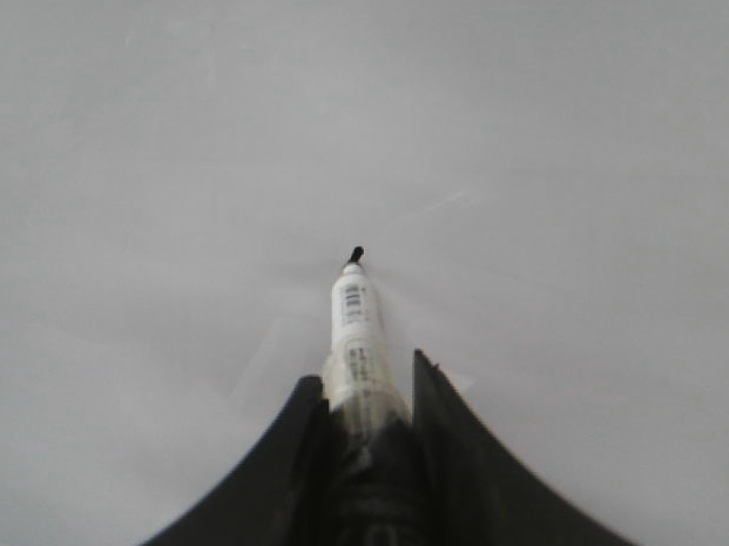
When you look at this picture and think about how far things are from the camera, which would you say is nearer, the spot at (x=92, y=386) or the marker @ (x=357, y=332)?
The marker @ (x=357, y=332).
What's the depth to the spot at (x=588, y=459)? Measure in cm.
21.0 centimeters.
Guess how far the spot at (x=314, y=127) is from the lens. Measure in cm.
20.2 centimeters.
How far away from the viewer does the spot at (x=715, y=534) sit? Measure in cm.
20.5 centimeters.
I'm checking: the spot at (x=288, y=51) further than 30 centimeters from the camera? Reply YES or NO.
NO.
What is the depth value of the spot at (x=12, y=289)? Measure in cm.
27.2 centimeters.
What depth does the camera see the spot at (x=679, y=537) at? Measure in cm.
21.1 centimeters.
